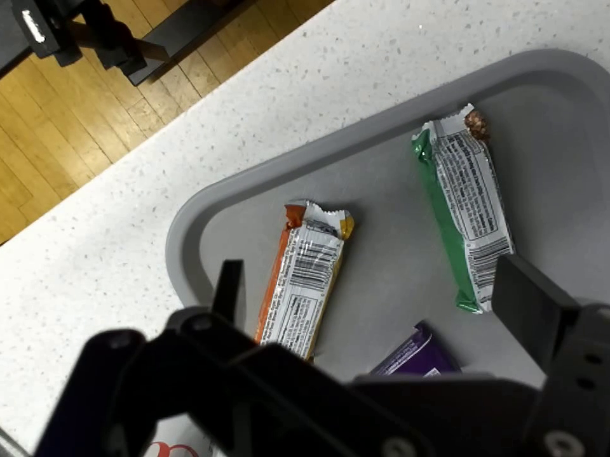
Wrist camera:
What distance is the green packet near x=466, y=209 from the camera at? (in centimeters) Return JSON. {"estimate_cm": 29.0}
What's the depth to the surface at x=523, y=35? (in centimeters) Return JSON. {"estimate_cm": 28.5}
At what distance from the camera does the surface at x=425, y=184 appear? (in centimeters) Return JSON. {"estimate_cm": 30.8}
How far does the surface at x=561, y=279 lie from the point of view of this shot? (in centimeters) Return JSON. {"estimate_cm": 33.4}
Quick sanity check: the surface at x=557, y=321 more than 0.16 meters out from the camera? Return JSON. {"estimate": false}
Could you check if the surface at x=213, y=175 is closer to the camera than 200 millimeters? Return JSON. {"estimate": false}
